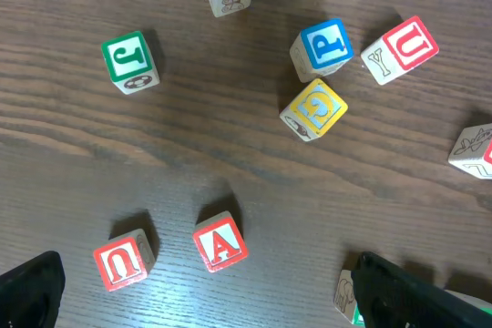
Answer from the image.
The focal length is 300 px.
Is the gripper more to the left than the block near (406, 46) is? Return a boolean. true
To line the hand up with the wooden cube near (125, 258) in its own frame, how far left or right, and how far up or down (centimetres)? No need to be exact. It's 5 centimetres left and 7 centimetres down in the gripper's frame.
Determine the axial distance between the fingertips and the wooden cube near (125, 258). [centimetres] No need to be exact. Estimated 8 centimetres.
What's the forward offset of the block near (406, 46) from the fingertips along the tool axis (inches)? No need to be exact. Something like 6 inches.
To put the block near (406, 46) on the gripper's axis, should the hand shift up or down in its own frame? For pointing at the block near (406, 46), the required vertical shift in the gripper's own frame is up.
